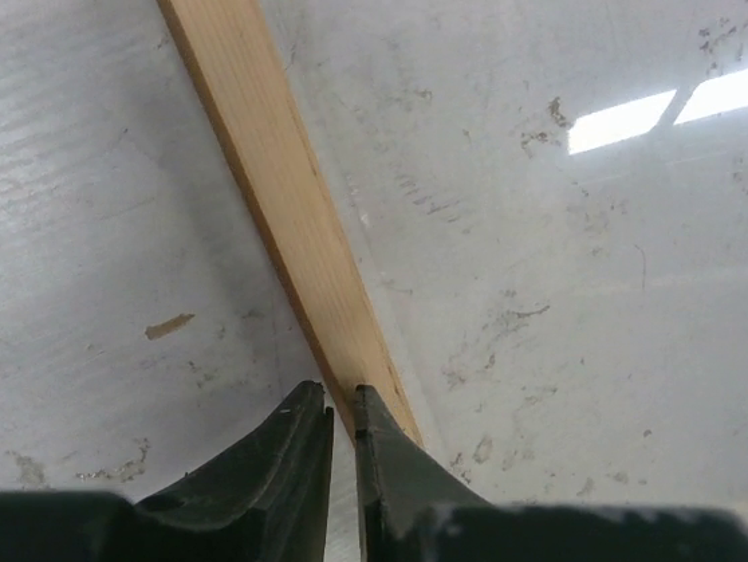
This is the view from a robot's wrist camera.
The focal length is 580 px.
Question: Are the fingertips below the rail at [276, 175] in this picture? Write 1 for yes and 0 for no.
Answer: 1.

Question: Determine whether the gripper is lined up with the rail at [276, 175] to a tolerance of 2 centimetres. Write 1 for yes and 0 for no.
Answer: 0

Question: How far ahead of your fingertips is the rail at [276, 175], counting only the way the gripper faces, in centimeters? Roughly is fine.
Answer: About 3 centimetres.

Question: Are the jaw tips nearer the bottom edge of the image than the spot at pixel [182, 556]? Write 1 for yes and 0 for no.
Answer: 0.

